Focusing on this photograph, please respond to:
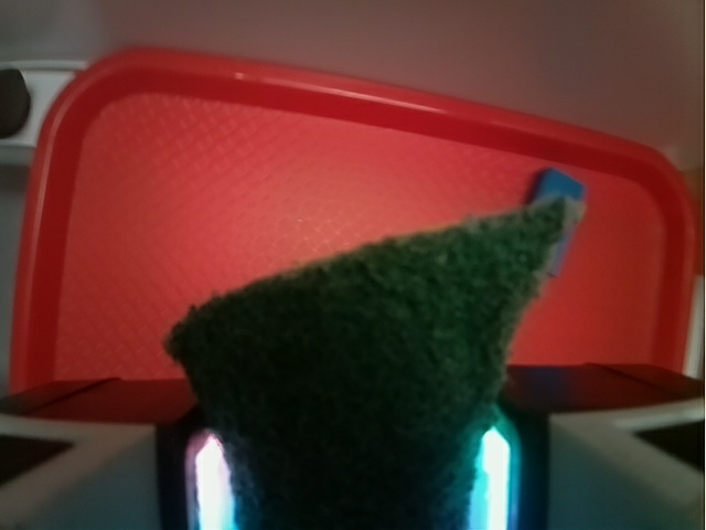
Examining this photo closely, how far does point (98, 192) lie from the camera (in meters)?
0.20

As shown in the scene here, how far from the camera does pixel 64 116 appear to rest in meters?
0.18

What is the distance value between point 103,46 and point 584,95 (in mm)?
276

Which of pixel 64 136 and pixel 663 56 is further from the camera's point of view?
pixel 64 136

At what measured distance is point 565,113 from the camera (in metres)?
0.21

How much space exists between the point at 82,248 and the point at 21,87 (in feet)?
0.34

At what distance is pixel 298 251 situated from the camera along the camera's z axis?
21.0 centimetres

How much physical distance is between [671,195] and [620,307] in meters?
0.08

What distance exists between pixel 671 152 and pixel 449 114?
0.16 metres

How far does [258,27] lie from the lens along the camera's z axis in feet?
0.60

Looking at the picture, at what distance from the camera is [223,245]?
0.20 metres

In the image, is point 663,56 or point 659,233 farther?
point 659,233

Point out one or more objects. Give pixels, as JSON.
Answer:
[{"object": "green sponge", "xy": [375, 353]}]

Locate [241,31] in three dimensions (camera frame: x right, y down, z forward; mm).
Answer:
(-50, -126, 185)

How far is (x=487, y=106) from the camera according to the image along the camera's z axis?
210 mm

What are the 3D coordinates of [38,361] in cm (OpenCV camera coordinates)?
(-16.3, 5.0, 18.6)

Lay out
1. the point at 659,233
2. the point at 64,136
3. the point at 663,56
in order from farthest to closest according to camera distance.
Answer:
the point at 659,233 → the point at 64,136 → the point at 663,56

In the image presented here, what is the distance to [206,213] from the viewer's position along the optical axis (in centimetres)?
20.4
